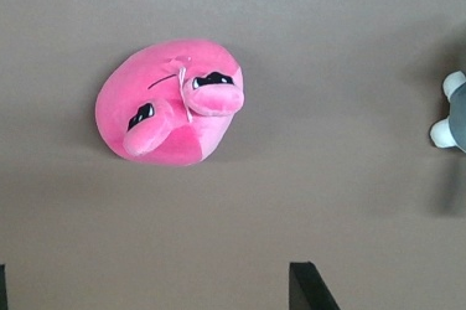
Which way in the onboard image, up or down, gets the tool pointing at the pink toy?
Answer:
up
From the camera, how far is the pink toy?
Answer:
about 48.9 centimetres
